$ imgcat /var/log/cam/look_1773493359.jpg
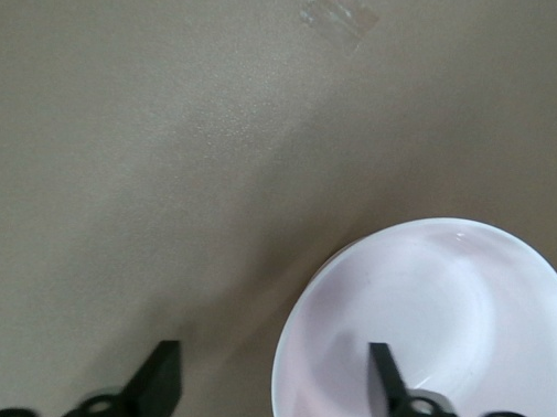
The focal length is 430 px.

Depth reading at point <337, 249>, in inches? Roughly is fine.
About 8 inches from the camera.
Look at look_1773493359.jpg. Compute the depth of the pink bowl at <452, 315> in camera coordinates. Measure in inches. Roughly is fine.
The depth is 8 inches.
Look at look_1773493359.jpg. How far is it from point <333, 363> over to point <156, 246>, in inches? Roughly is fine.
Somewhere around 4 inches.
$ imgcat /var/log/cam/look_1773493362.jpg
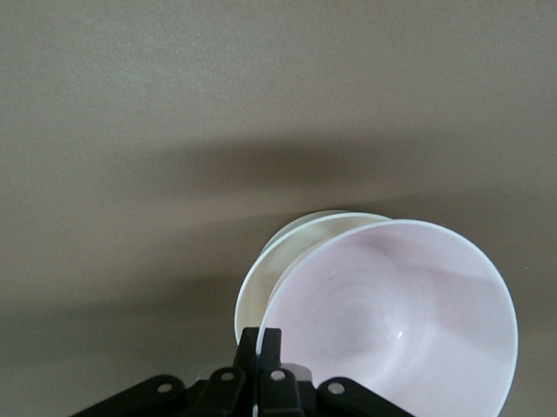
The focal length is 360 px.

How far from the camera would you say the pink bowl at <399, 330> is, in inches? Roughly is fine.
Maybe 8 inches.
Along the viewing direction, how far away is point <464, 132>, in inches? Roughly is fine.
8 inches from the camera.
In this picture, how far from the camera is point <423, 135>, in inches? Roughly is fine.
I'd estimate 8 inches.
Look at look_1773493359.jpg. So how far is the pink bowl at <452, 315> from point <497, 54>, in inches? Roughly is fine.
Roughly 5 inches.
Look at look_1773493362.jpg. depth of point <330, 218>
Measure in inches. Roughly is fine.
That's 8 inches.
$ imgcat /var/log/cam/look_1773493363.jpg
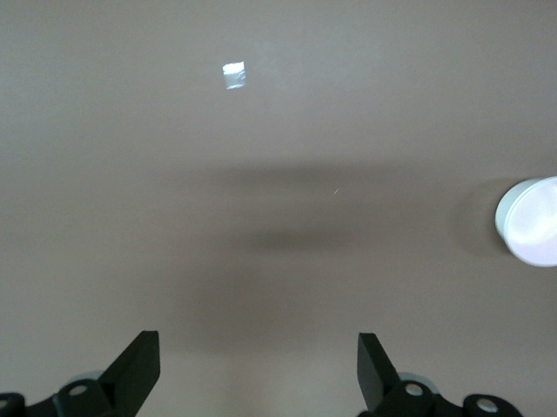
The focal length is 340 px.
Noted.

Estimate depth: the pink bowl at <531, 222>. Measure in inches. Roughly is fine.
I'd say 19 inches.
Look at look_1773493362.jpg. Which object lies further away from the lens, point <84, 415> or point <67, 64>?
Point <67, 64>, it's more distant.
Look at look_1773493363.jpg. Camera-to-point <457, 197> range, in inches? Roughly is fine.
Around 19 inches.
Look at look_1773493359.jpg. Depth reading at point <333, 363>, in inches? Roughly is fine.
Somewhere near 8 inches.
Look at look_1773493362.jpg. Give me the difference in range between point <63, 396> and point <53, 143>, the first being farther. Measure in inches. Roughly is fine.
Around 2 inches deeper.
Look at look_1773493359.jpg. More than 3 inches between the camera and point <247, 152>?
yep
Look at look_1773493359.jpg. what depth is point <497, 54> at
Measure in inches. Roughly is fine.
I'd say 8 inches.
